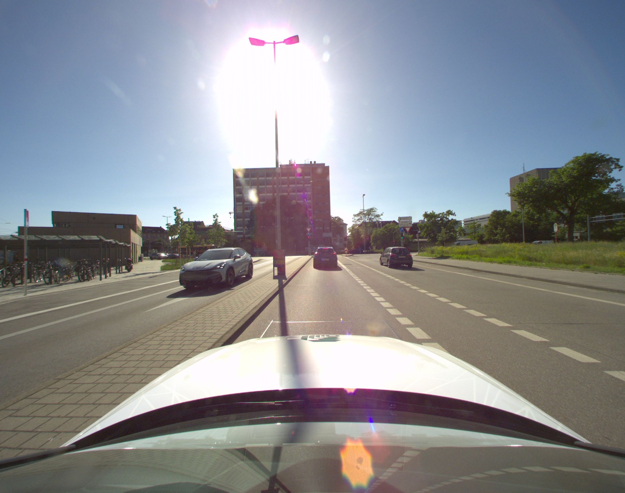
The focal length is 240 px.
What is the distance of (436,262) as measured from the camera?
64.4 ft

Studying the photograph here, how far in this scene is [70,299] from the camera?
27.3 feet

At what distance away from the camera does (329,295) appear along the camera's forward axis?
745 centimetres

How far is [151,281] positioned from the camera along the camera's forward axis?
12727 millimetres

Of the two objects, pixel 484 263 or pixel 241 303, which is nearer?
pixel 241 303

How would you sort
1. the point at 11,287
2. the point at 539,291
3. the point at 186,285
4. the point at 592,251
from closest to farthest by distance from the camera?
the point at 539,291 < the point at 186,285 < the point at 11,287 < the point at 592,251

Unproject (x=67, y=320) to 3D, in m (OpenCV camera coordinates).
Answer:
(-5.77, 1.72, 5.66)

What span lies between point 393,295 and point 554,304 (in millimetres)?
3958

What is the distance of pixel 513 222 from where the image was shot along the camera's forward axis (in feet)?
239

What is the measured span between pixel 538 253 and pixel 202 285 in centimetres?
2094

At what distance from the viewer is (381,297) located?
23.7 ft

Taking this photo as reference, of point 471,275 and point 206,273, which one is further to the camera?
point 471,275

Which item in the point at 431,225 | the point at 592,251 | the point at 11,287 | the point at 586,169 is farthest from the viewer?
the point at 431,225

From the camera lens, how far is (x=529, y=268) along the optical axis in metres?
12.9

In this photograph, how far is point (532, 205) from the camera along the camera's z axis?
28.1 metres

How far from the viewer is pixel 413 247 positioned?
2699 inches

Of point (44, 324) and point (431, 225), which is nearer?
point (44, 324)

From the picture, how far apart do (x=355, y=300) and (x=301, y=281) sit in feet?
14.2

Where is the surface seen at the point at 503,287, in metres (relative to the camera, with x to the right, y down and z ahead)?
(7.03, 1.49, 8.54)

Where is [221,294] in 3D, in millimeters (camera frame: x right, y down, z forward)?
(-2986, 1562, 7830)

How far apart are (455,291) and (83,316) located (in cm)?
1066

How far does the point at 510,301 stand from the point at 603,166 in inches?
1292

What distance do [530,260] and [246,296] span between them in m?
19.0
